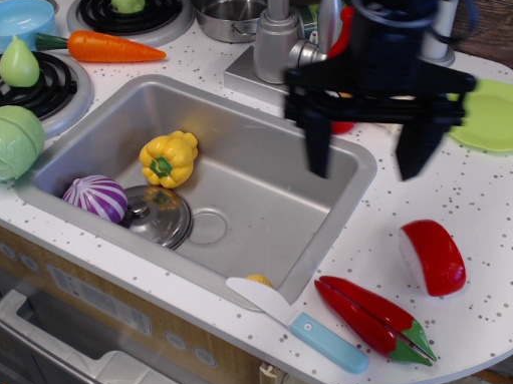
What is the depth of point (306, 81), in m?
0.311
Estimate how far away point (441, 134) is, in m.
0.330
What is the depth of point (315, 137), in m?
0.328
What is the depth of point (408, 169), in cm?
35.2
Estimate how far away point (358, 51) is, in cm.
30.4
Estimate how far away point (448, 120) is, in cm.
32.4
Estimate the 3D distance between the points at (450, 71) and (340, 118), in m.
0.062
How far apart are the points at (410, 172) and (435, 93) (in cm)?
5.1
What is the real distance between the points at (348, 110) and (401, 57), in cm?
4.5
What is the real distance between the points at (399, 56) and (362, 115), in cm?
4.5
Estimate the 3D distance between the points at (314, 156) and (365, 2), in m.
0.093
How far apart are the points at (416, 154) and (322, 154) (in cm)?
5.2
